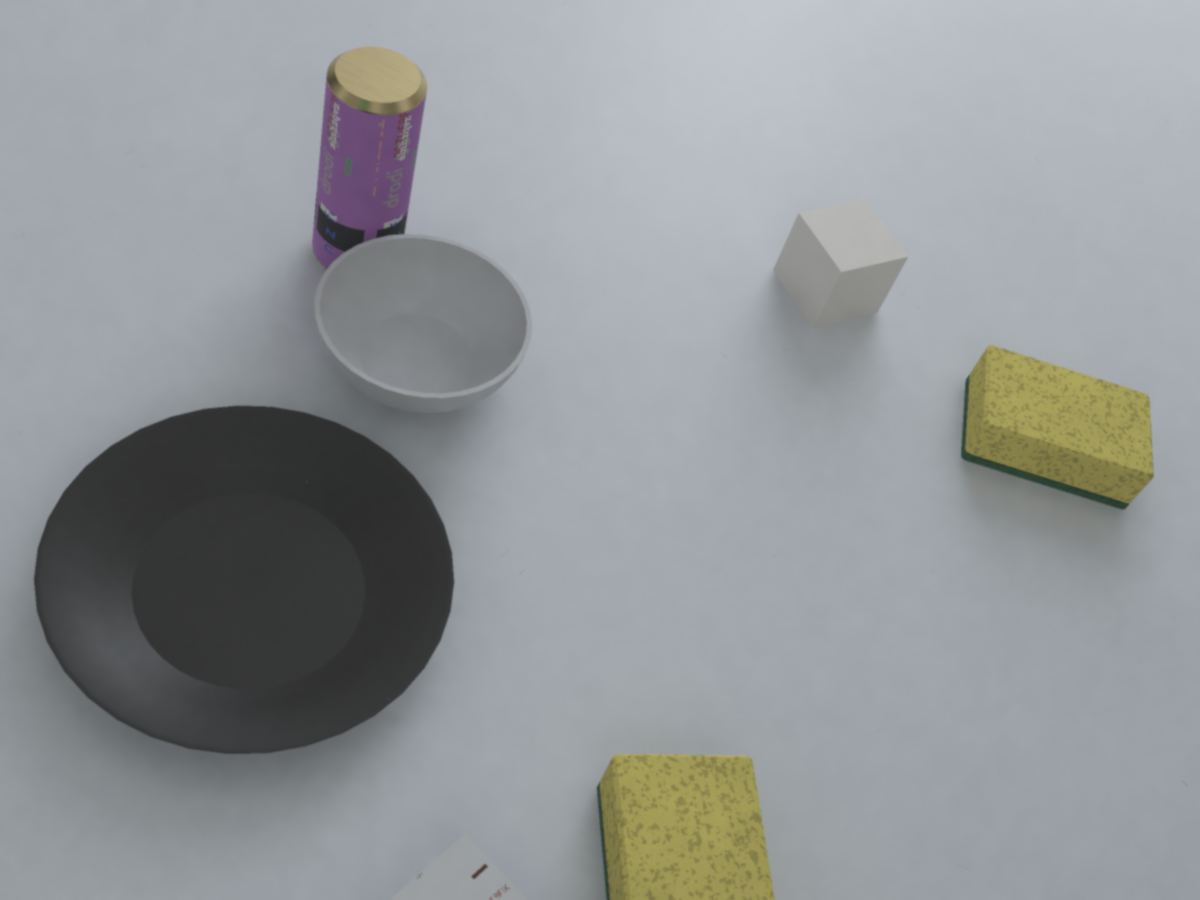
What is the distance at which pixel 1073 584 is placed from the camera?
2.713ft

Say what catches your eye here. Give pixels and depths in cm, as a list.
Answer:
- can [366,149]: 76.3 cm
- sponge [1057,427]: 85.0 cm

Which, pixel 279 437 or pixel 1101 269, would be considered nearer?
pixel 279 437

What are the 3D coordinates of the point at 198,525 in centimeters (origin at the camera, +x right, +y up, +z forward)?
(-20.2, -3.8, 72.0)

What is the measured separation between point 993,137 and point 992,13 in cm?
16.3

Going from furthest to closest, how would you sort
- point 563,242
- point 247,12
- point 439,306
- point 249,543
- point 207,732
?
point 247,12
point 563,242
point 439,306
point 249,543
point 207,732

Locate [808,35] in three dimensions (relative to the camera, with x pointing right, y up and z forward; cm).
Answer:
(16.0, 31.7, 109.7)

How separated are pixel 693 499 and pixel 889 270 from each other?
0.684ft

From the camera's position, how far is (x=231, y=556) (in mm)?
713

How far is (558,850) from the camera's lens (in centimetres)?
66.3

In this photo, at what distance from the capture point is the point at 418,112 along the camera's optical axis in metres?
0.76

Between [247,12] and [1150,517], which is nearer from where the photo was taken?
[1150,517]

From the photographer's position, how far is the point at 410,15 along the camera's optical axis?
1.01m

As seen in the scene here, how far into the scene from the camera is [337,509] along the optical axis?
740 mm

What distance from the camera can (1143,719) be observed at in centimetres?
78.1

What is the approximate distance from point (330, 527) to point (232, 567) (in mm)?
54

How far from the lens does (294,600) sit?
2.317ft

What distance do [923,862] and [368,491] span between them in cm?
33.4
